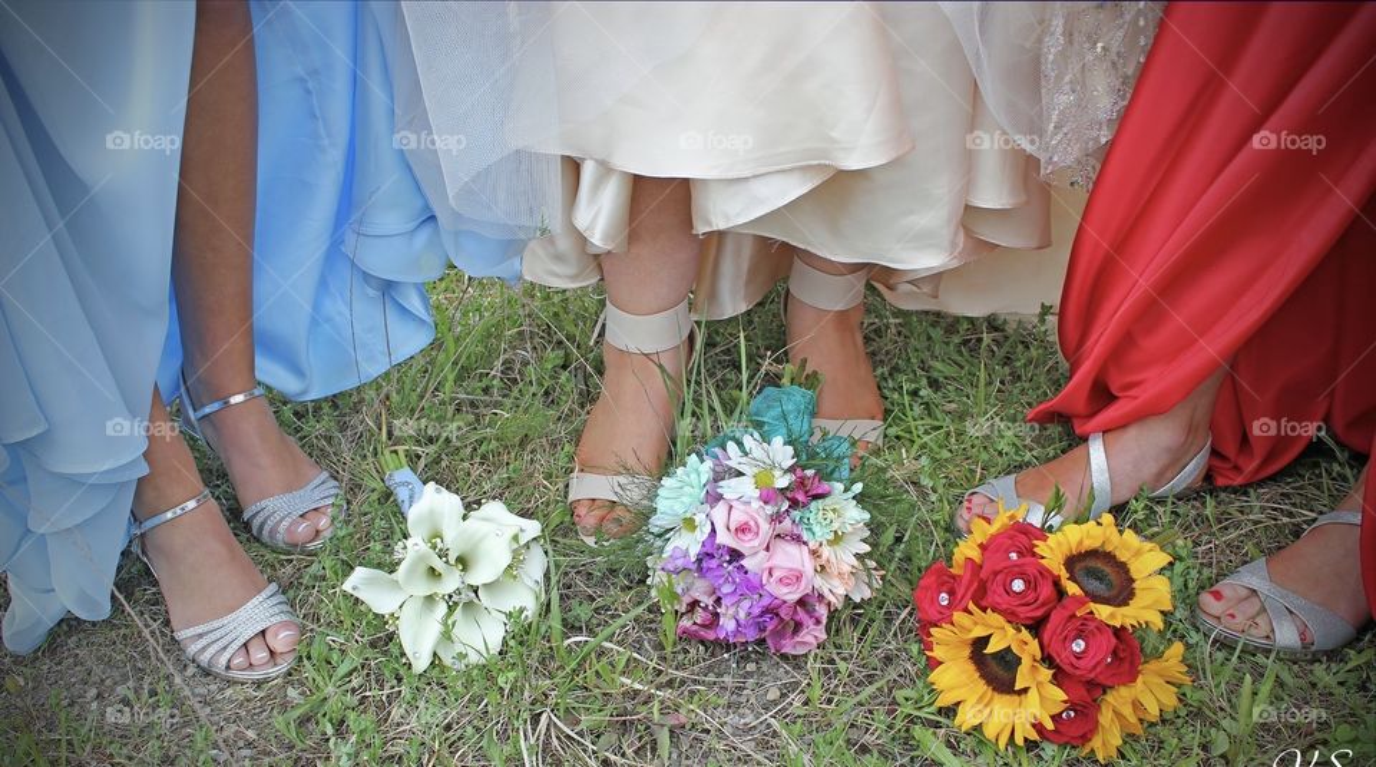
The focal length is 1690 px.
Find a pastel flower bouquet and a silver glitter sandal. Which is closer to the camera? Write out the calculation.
Pastel flower bouquet: pixel (761, 529), depth ≈ 143.5 cm
Silver glitter sandal: pixel (1098, 483), depth ≈ 159.2 cm
Compare the depths: 143.5 < 159.2
Answer: pastel flower bouquet
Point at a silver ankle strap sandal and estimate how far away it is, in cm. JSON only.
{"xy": [629, 341], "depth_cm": 161.7}
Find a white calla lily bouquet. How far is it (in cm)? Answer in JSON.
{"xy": [455, 575], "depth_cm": 147.5}
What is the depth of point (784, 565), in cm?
143.8
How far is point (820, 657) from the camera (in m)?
1.50
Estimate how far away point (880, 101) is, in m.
1.41
